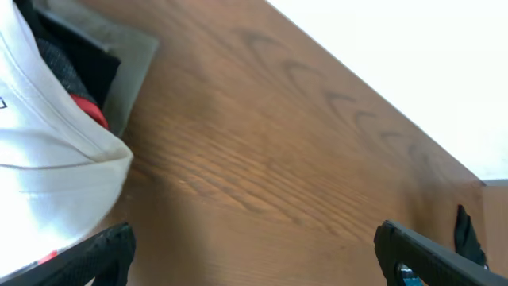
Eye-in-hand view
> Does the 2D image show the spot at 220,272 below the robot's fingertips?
yes
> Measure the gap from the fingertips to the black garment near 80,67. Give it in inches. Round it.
8 inches
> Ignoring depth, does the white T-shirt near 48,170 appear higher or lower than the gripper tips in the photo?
higher
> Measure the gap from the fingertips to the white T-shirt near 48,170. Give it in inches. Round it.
6 inches
